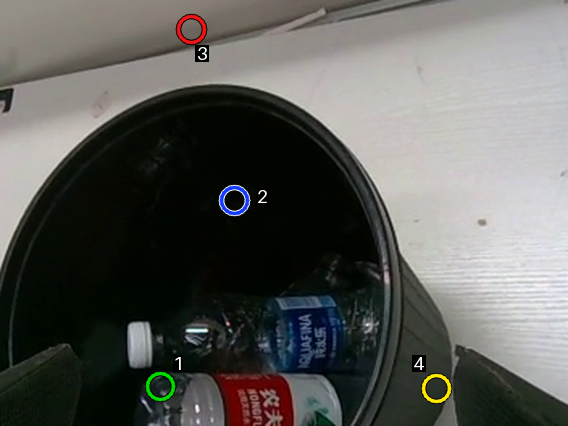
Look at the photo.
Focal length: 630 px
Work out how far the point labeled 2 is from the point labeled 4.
7.7 in

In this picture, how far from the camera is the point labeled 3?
28.6 in

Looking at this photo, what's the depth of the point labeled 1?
14.7 in

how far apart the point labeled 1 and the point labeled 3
18.4 in

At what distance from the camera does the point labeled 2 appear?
17.4 in

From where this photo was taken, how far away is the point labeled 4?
17.5 in

